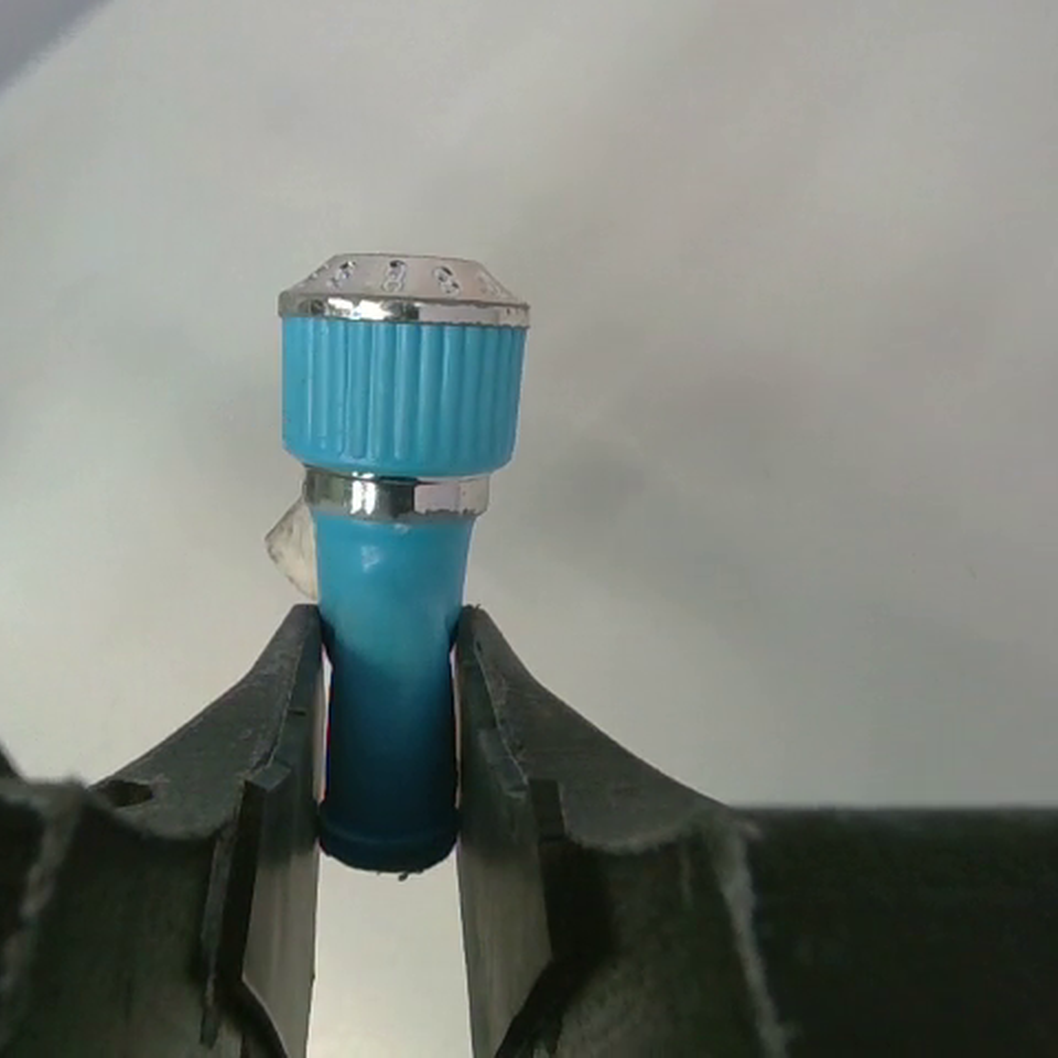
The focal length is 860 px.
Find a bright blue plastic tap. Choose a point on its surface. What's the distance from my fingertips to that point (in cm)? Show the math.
Where the fingertips would meet: at (392, 625), depth: about 14.9 cm
Bright blue plastic tap: at (404, 347), depth: about 11.5 cm
Forward = object depth - fingertip depth = 11.5 - 14.9 = -3.4 cm
Right of the fingertips: about 0.2 cm
Down from the fingertips: about -4.1 cm
Straight-line distance = sqrt(forward^2 + right^2 + down^2) = sqrt((-3.4)^2 + 0.2^2 + (-4.1)^2) = 5.3 cm
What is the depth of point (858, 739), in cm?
27.9
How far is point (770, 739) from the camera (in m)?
0.286
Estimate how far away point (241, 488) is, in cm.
39.4
